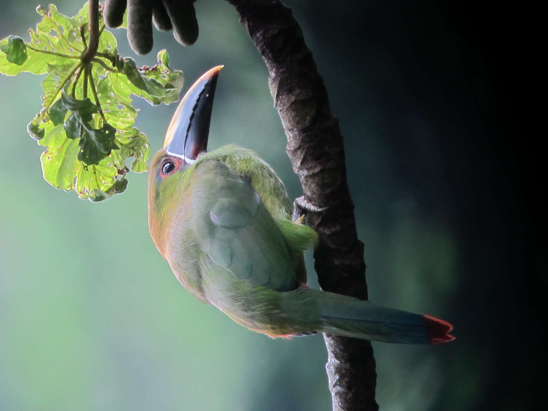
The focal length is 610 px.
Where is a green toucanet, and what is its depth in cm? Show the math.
Location: (251, 239)
Edge pixels: (159, 152), (438, 342)
Size in the image = √((438 − 159)² + (342 − 152)²) = 338 px
Real size ≈ 25.0 cm
Depth = focal length × real size / size in the image = 610 × 25.0 / 338 = 45.1 cm
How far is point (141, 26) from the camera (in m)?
0.44
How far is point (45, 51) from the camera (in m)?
0.48
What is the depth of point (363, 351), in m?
0.49
